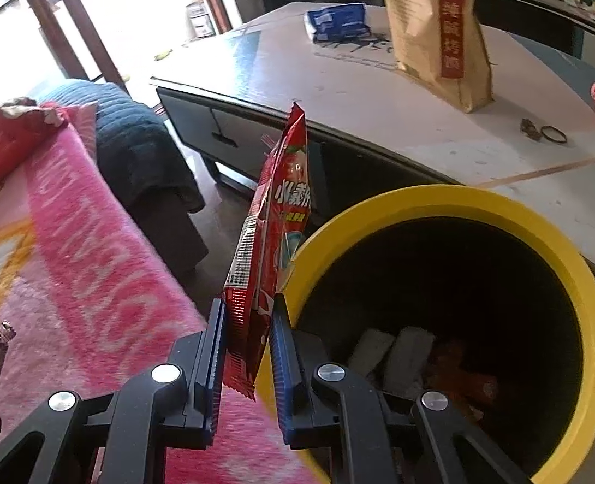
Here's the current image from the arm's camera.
Of the spot at pixel column 58, row 291 and the spot at pixel column 225, row 470, the one in front from the camera's view is the spot at pixel column 225, row 470.
The estimated depth of the spot at pixel column 210, row 210 from the camera is 1065 mm.
The spot at pixel column 528, row 211 sits 236 mm from the camera.
Relative to the camera, the spot at pixel column 46, row 169 sits at a depth of 342 mm.
Given the spot at pixel column 14, row 272 and the spot at pixel column 180, row 474, the farther one from the lens is the spot at pixel column 14, row 272.
